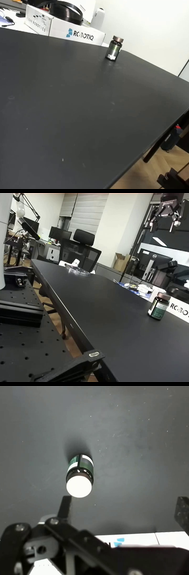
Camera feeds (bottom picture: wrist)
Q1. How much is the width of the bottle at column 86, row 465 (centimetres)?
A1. 6 centimetres

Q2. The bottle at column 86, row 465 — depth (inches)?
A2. 18 inches

